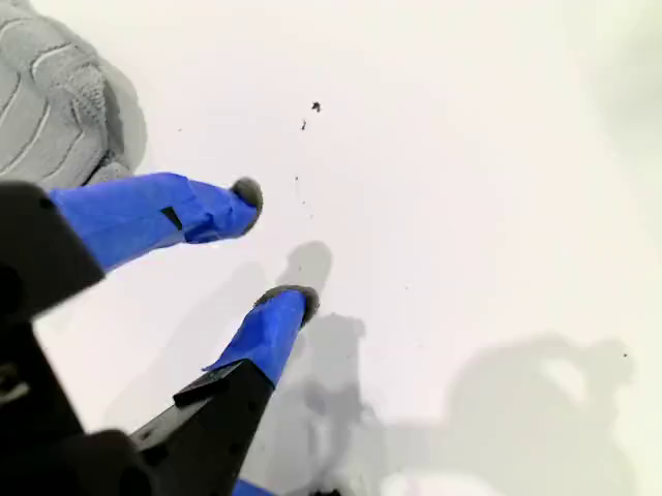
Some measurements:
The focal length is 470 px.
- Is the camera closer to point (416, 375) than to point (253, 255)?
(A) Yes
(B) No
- A
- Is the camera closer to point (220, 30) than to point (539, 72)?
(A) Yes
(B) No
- B
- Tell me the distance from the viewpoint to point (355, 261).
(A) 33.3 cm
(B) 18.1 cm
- B
